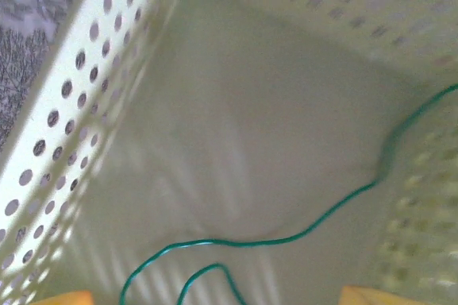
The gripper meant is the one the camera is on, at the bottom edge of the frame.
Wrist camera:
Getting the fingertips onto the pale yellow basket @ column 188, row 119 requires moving one inch left, one inch up and five inches forward.
